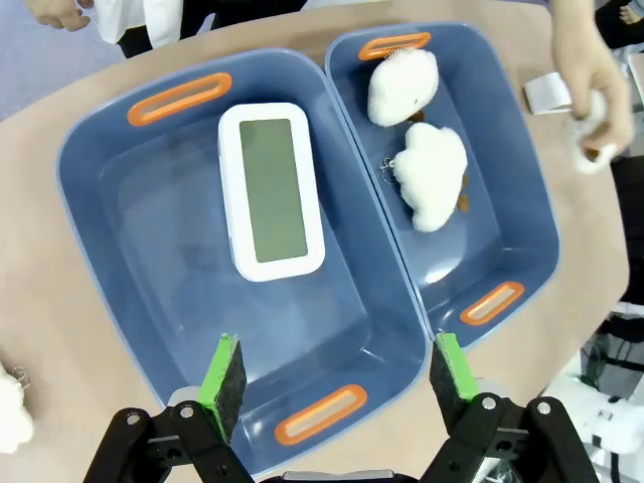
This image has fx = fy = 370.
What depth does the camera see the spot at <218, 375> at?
4.5 inches

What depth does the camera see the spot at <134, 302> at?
9.8 inches

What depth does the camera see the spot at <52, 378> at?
10.1 inches

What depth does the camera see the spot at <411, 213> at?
13.9 inches

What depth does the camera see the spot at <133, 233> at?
10.6 inches

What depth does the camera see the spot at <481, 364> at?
14.2 inches

